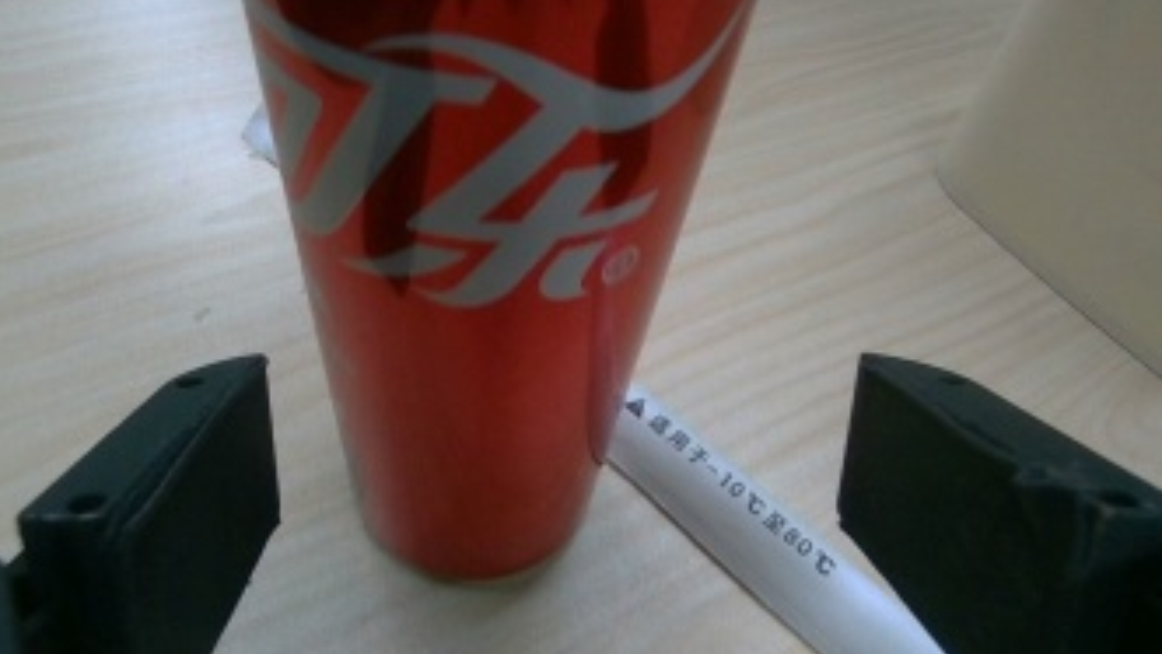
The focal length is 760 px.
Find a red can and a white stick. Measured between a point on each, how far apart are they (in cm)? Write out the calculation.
Red can: at (495, 61), depth ≈ 6.7 cm
White stick: at (852, 620), depth ≈ 15.8 cm
Gap across the image ≈ 11.0 cm
Depth gap = 15.8 - 6.7 = 9.1 cm
Straight-line distance = √(gap across the image² + depth gap²) = √(11.0² + 9.1²) = 14.3 cm
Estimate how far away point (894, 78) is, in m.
0.298
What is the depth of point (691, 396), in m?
0.200
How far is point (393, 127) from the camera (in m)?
0.074
